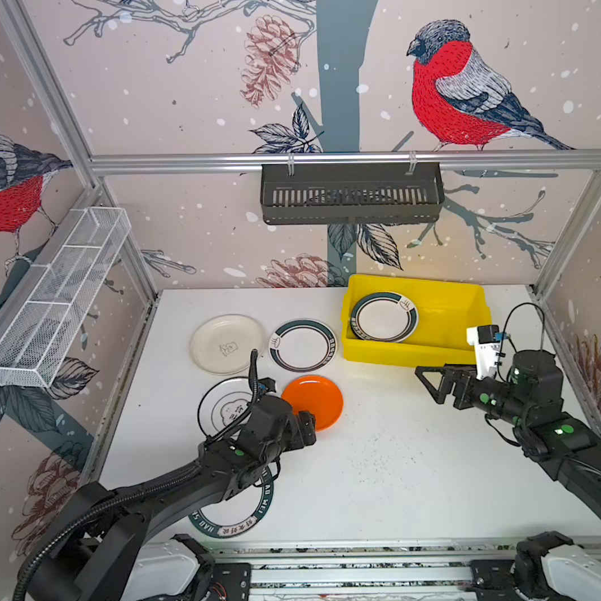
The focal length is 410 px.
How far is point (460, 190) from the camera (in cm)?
105.9
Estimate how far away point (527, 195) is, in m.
1.062
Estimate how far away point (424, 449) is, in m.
0.931
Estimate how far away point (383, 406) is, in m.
1.001
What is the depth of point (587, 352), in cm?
107.1
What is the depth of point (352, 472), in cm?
88.9
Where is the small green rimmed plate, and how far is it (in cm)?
(300, 345), 111.0 cm
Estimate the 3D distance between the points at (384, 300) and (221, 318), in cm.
46.5
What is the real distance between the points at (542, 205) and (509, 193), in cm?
10.2
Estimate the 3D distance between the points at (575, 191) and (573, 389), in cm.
50.6
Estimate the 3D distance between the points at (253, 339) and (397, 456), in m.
0.491
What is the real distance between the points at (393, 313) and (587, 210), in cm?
55.6
